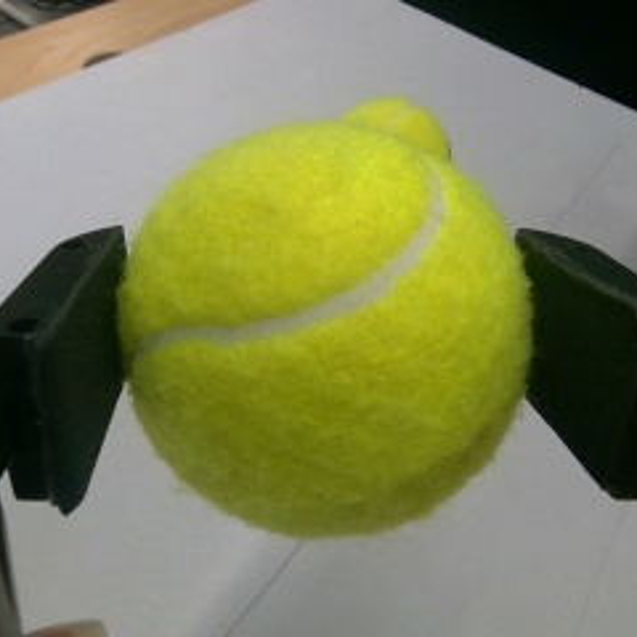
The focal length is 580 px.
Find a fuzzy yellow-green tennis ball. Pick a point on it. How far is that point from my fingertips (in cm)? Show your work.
Where the fingertips would meet: at (306, 293), depth ≈ 10.8 cm
Fuzzy yellow-green tennis ball: at (322, 325), depth ≈ 7.6 cm
Ahead = object depth - fingertip depth = 7.6 - 10.8 = -3.2 cm
Right of the fingertips ≈ 0.1 cm
Down from the fingertips ≈ 0.6 cm
Straight-line distance = √(ahead² + right² + down²) = √((-3.2)² + 0.1² + 0.6²) = 3.3 cm
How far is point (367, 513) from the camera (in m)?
0.086
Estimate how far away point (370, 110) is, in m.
0.284
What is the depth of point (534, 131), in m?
0.412
